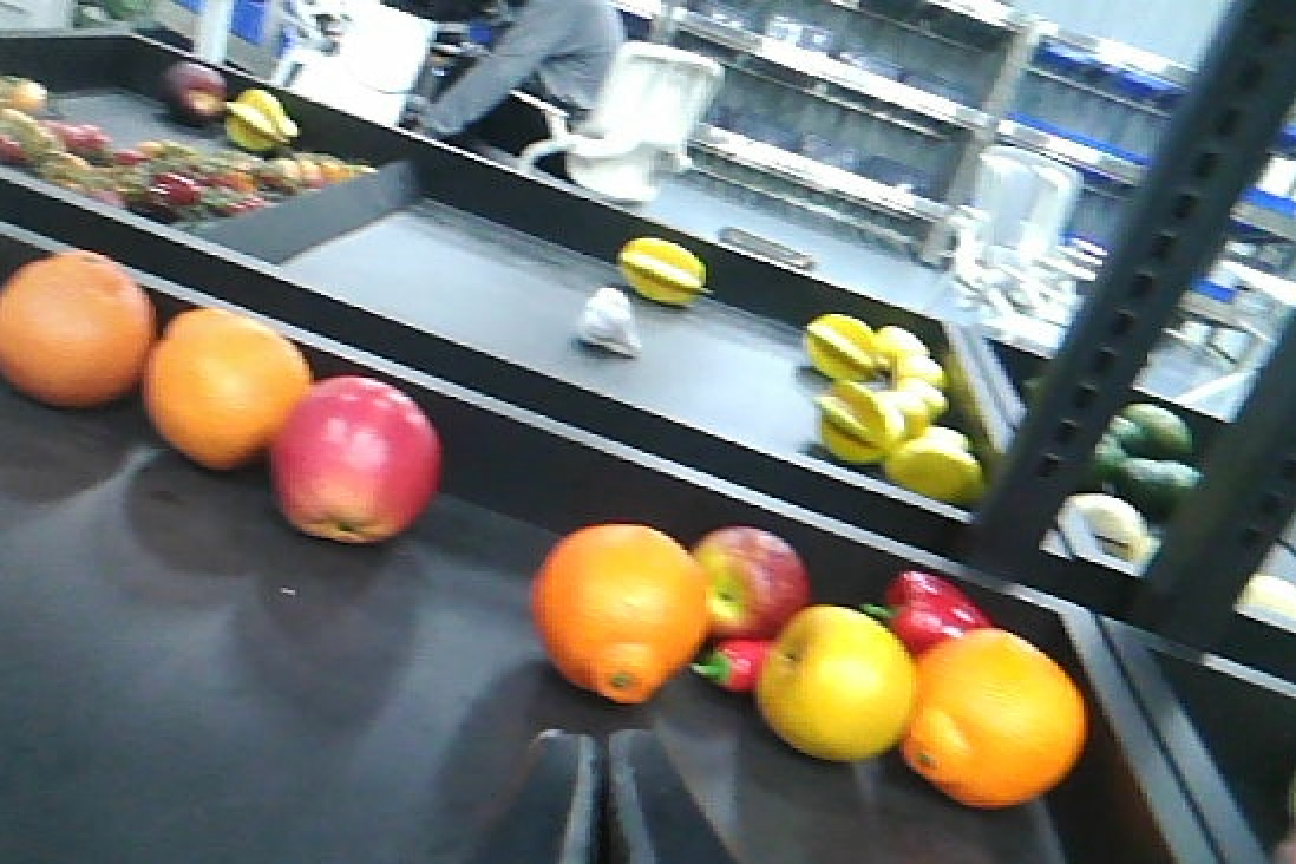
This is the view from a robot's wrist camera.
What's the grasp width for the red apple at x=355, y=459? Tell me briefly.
Around 0.093 m, I'd say.
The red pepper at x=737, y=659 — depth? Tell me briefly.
Roughly 0.678 m from the viewpoint.
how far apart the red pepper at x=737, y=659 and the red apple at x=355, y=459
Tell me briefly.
Roughly 0.247 m in a straight line.
